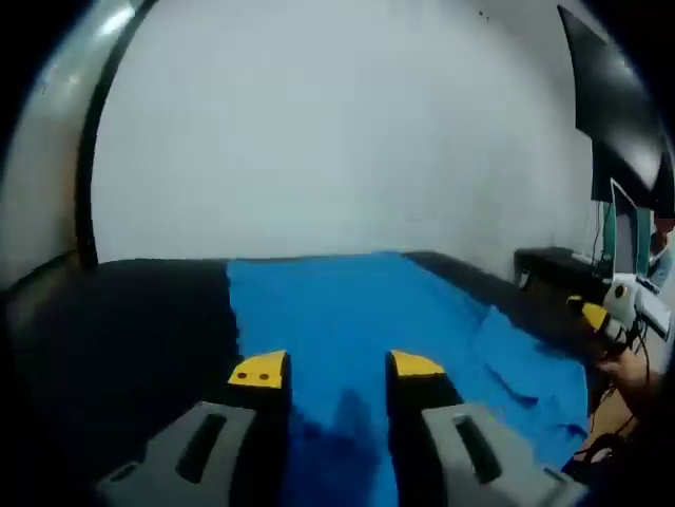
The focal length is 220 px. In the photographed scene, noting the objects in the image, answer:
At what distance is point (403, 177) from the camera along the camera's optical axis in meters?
0.664

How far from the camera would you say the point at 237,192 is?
1.738 feet

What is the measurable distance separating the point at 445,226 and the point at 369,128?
0.449m

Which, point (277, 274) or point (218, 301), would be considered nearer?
point (218, 301)

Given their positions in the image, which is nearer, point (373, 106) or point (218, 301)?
point (218, 301)

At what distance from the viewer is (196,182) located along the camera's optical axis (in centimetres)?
48.2

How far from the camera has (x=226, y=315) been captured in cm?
29.5

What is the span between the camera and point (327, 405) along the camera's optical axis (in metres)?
0.162

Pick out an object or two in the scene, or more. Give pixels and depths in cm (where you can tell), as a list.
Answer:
- dark table (117, 327)
- white wall (338, 127): 56.1 cm

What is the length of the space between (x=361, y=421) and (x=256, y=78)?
0.738 metres

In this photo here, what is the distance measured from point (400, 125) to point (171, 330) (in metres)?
0.768

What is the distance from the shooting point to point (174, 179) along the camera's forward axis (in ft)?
1.492

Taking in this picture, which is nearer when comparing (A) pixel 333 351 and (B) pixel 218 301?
(A) pixel 333 351

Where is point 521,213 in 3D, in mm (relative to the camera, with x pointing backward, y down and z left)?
(-929, -220, -1002)

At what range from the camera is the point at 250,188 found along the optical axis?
0.538m

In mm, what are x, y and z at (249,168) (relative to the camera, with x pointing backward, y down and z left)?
(-521, -223, 242)

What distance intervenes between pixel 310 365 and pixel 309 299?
15.3 cm

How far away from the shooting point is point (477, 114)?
2.228 ft
